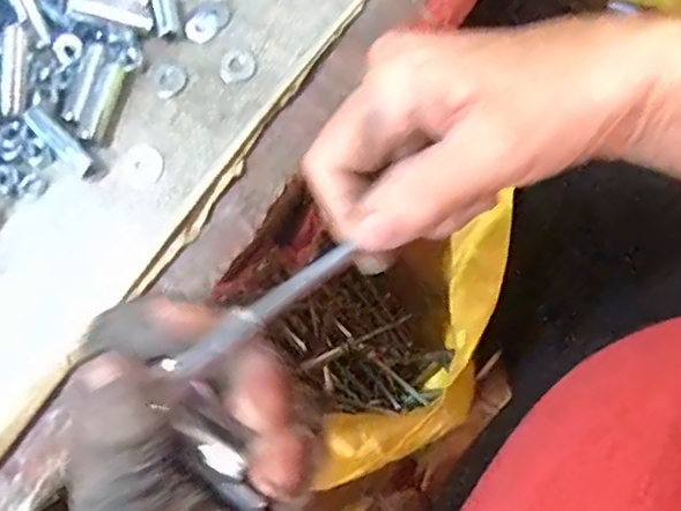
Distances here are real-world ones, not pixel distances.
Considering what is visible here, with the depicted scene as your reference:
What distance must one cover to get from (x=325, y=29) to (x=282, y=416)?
0.206 meters

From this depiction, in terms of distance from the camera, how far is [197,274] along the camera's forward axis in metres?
0.313

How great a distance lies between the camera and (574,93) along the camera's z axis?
0.733 feet

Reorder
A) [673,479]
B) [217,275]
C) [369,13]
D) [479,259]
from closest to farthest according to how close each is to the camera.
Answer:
[673,479] → [217,275] → [369,13] → [479,259]

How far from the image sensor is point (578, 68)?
223 mm

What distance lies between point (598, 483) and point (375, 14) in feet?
0.813

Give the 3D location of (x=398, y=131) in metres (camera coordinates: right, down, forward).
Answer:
(0.020, -0.043, 0.230)

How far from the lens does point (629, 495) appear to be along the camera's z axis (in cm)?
22.6

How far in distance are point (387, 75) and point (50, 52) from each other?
19.7 centimetres

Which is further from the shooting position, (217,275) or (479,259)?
(479,259)

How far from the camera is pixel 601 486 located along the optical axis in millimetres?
239

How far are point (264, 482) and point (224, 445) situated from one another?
0.061 ft

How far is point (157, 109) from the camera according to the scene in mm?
330

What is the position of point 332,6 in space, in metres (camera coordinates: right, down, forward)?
(-0.004, -0.131, 0.347)

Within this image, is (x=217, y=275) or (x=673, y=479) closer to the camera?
(x=673, y=479)

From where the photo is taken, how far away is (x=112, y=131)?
32.8cm

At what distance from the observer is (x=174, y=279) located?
12.28 inches

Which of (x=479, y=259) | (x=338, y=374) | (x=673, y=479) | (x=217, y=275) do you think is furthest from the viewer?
(x=338, y=374)

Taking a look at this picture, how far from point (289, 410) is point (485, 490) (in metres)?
0.115

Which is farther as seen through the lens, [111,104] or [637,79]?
[111,104]

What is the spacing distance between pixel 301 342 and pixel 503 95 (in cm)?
42.1

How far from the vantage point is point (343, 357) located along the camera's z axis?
0.603 meters

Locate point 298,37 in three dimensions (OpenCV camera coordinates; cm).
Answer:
(-2.2, -11.3, 34.1)
